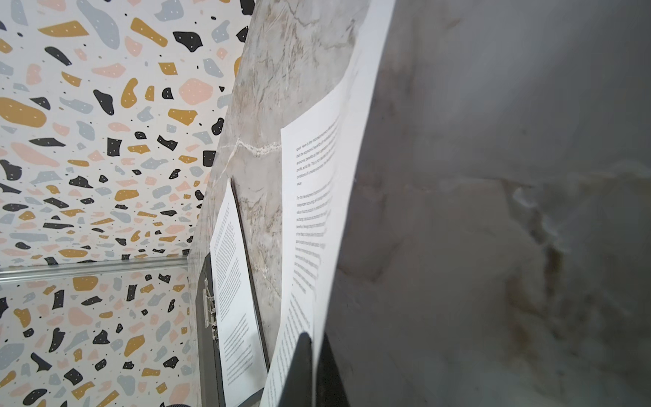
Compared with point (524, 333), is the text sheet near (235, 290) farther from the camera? yes
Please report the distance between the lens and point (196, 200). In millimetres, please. about 728 millimetres
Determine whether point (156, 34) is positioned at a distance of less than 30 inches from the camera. yes
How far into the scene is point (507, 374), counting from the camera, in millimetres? about 99 millimetres
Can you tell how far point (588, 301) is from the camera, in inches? about 3.2 inches
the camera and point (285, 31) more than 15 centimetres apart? yes
